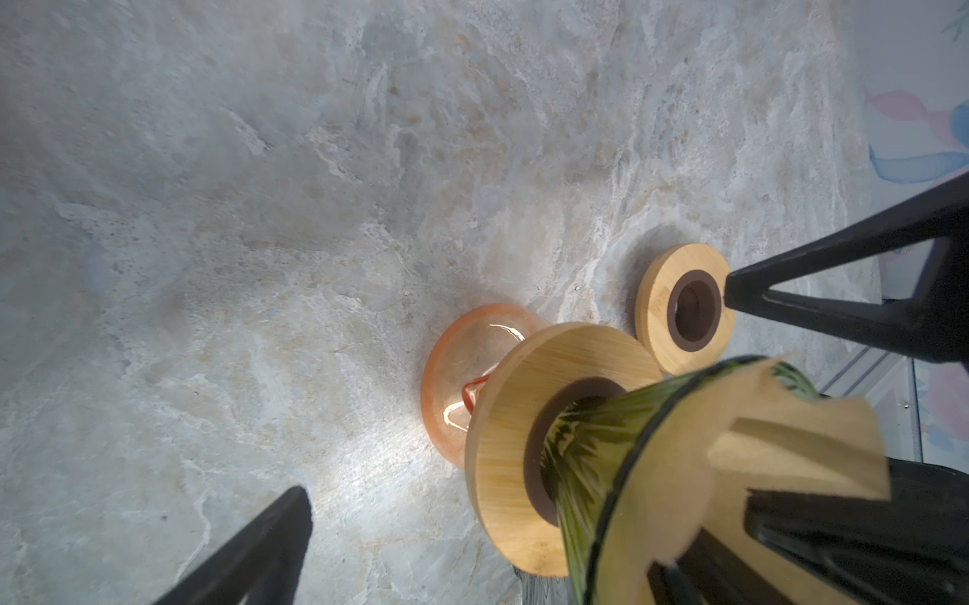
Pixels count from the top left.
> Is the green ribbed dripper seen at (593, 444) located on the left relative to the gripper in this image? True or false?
false
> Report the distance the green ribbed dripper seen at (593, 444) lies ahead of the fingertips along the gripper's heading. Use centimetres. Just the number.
0.9
